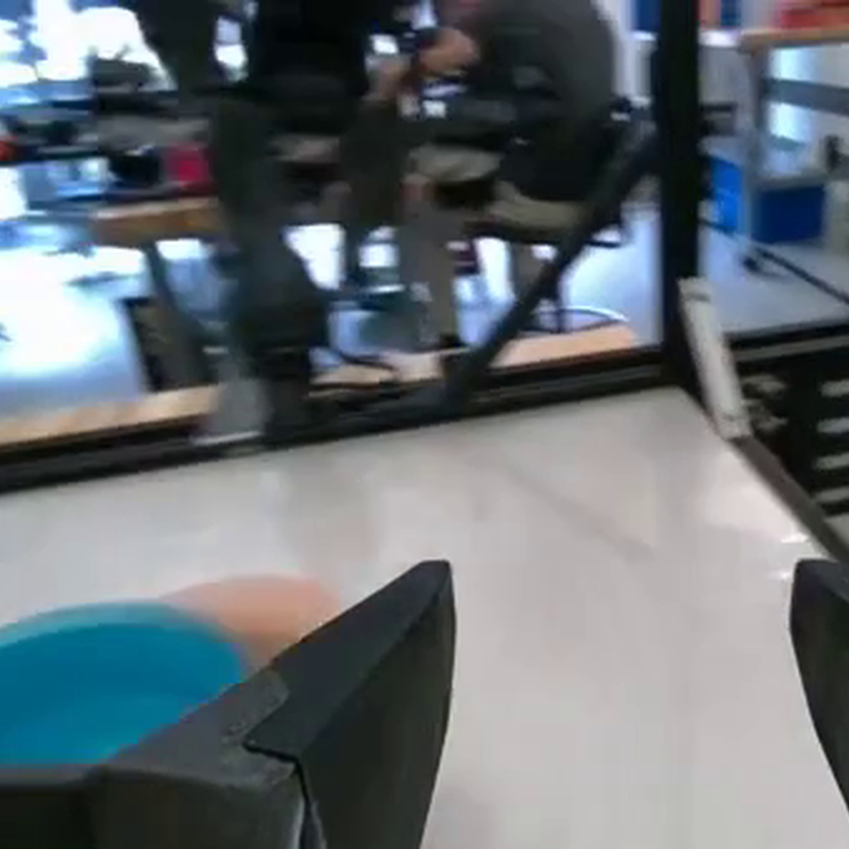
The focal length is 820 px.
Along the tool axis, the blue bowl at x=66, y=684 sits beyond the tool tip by 19 centimetres.
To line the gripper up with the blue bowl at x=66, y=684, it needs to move 21 centimetres to the left.
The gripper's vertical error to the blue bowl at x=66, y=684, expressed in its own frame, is 15 centimetres down.
